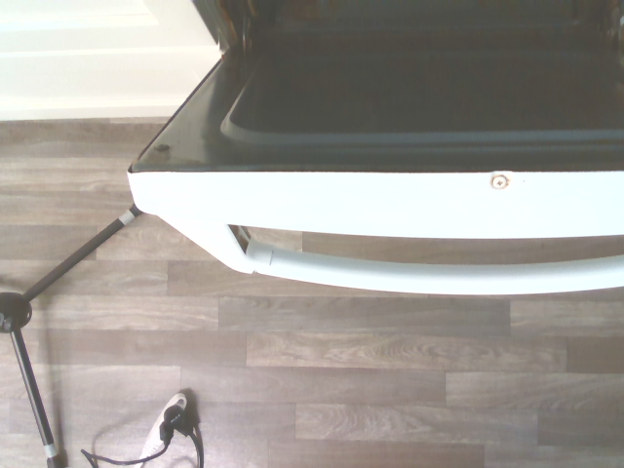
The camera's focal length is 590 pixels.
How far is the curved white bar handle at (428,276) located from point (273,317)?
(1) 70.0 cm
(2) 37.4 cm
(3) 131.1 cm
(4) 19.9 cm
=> (1)
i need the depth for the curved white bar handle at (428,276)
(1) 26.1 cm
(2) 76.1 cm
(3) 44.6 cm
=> (3)
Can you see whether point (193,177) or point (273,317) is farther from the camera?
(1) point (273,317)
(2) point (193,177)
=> (1)
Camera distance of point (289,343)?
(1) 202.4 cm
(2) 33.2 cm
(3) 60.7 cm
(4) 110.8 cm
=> (4)
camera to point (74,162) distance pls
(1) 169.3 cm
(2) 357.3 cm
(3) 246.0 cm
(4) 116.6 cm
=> (4)
